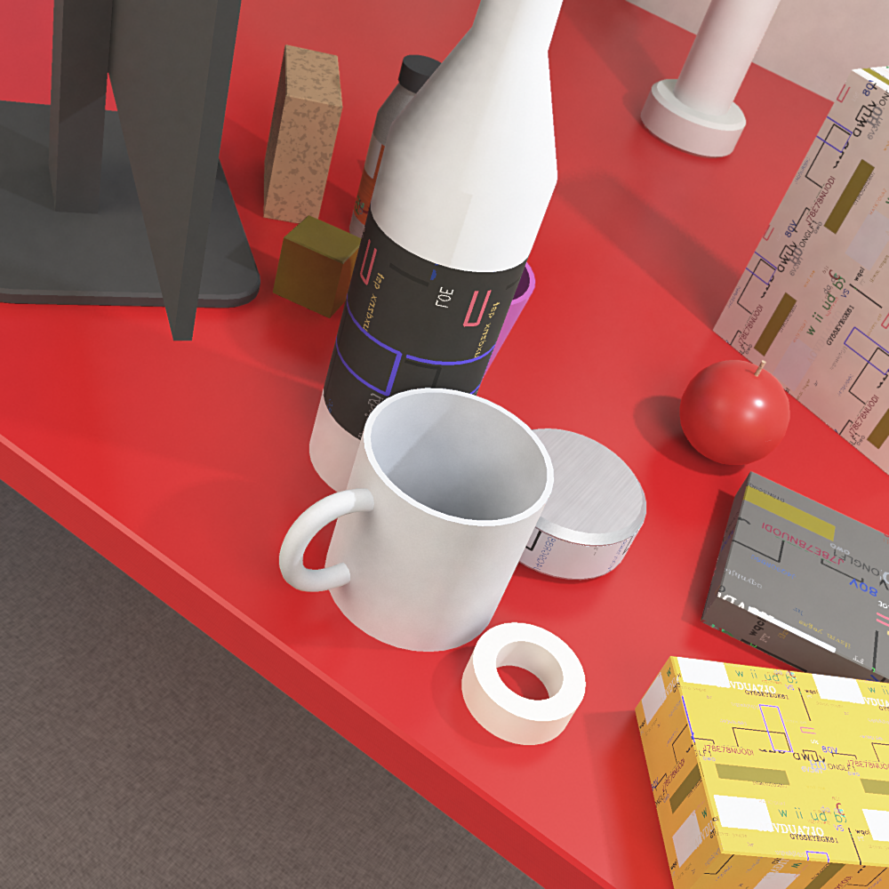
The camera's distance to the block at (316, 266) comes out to 65.0 cm.
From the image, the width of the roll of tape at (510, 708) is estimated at 5.1 cm.
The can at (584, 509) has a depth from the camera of 54.8 cm.
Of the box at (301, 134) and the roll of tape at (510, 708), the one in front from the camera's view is the roll of tape.
